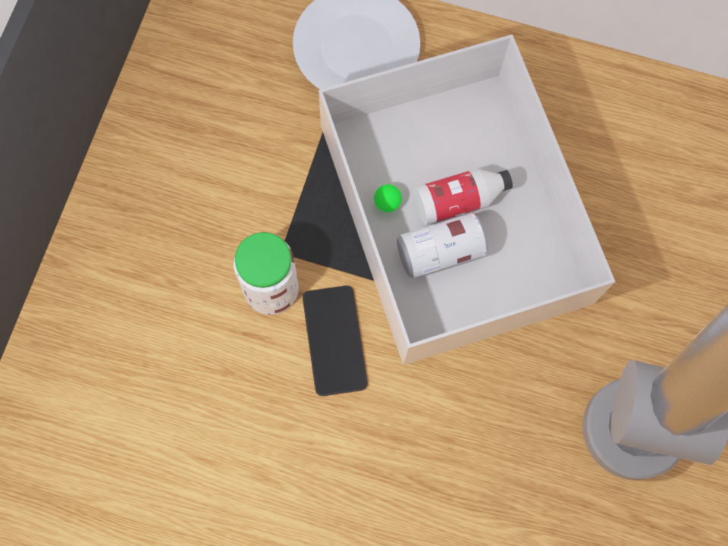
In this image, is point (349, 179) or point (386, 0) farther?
point (386, 0)

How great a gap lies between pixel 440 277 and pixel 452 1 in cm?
137.2

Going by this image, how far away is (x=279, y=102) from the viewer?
1525 mm

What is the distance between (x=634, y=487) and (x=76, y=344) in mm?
825

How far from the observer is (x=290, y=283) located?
1333 millimetres

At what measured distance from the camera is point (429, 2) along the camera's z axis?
1581mm

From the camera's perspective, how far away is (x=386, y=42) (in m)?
1.553

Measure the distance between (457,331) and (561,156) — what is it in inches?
11.78

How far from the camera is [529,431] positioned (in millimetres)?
1385

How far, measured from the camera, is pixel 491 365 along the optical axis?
1411mm

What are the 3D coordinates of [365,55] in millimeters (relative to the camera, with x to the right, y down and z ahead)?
(3, -347, 1546)

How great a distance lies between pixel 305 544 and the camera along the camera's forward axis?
52.56 inches

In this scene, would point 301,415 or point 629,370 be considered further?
point 301,415

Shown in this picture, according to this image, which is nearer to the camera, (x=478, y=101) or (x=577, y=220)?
(x=577, y=220)

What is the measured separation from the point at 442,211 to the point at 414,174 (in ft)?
0.323

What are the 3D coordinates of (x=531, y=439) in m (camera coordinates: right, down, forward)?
(0.240, 0.238, 1.381)

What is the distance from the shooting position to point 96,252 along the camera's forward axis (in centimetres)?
145.0
